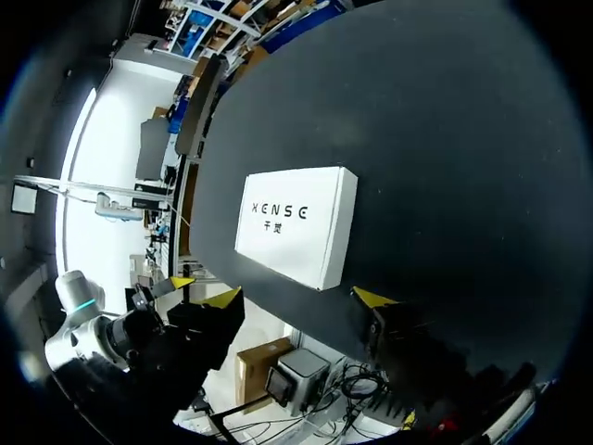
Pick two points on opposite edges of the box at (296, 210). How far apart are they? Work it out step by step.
Actual size ≈ 13.5 cm
Edges: (285, 275), (303, 169)
Apparent size = sqrt((303 - 285)^2 + (275 - 169)^2) = 108 px
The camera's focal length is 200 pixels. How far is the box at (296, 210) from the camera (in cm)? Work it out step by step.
Depth = focal length * actual size / apparent size = 200 * 13.5 / 108 = 25.0 cm
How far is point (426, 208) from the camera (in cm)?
17.2
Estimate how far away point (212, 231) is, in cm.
52.3
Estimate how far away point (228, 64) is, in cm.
240.1
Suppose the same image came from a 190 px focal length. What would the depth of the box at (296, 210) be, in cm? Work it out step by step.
Depth = focal length * actual size / apparent size = 190 * 13.5 / 108 = 23.8 cm
